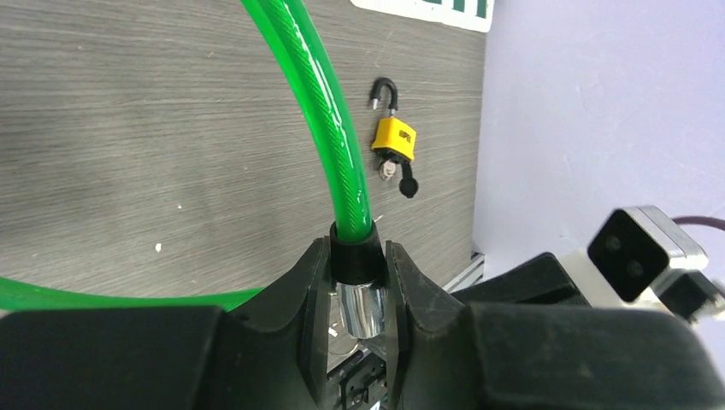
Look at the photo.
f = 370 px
- the spot at (139, 233) camera depth: 0.23 m
- d(the spot at (397, 199), the spot at (256, 187)): 0.20 m
- camera-to-spot at (397, 199) distance: 0.45 m
- the spot at (256, 187) distance to camera: 0.29 m
- measured depth of the spot at (474, 219): 0.71 m
- camera depth of the spot at (568, 79): 0.56 m
- the spot at (90, 52) camera range: 0.20 m
- camera range to the spot at (585, 247): 0.59 m
